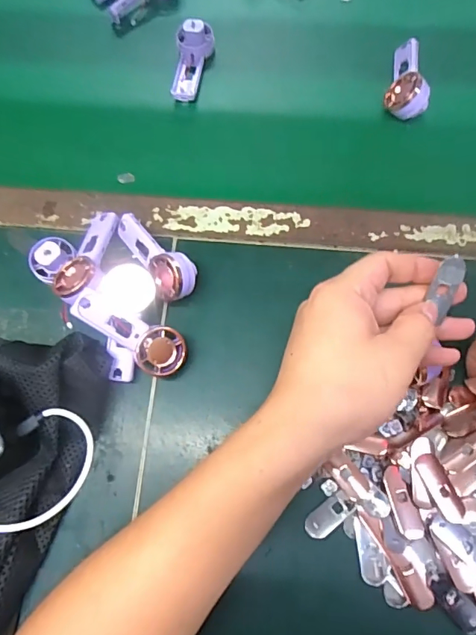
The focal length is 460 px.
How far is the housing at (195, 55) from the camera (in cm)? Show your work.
Edge pixels: (197, 18), (188, 103)
Real span ≈ 8.9 cm
Span in pixels = √((197 − 188)² + (103 − 18)²) = 85 px
Depth = focal length × real span / span in pixels = 460 × 8.9 / 85 = 48.2 cm
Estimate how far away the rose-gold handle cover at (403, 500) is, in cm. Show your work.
Edge pixels: (389, 465), (416, 540)
Real span ≈ 5.9 cm
Span in pixels = √((416 − 389)² + (540 − 465)²) = 80 px
Depth = focal length × real span / span in pixels = 460 × 5.9 / 80 = 33.9 cm
